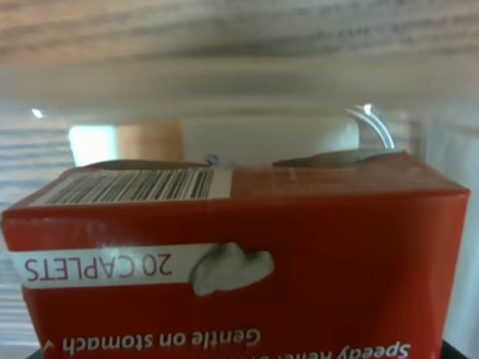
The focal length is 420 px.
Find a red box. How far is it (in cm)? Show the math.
Position in the image: (237, 288)
Edges: (23, 291), (451, 283)
Size in the image = √((451 - 23)² + (291 - 283)²) = 428 px
True size ≈ 6.2 cm
Depth = focal length · true size / size in the image = 420 · 6.2 / 428 = 6.1 cm
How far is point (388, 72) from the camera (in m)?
0.15
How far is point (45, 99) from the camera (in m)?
0.16
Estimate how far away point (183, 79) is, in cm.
15.1
